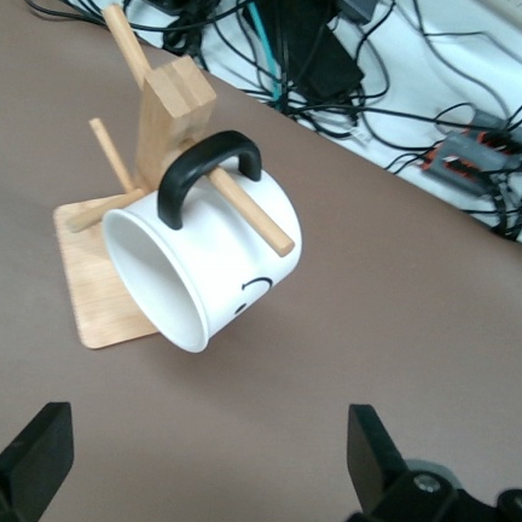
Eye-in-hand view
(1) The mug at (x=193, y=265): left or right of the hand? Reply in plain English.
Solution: The mug at (x=193, y=265) lies to the gripper's left.
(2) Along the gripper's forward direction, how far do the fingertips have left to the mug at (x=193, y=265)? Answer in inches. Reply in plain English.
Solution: The forward offset of the mug at (x=193, y=265) from the gripper's fingertips along the tool axis is 2.9 inches.
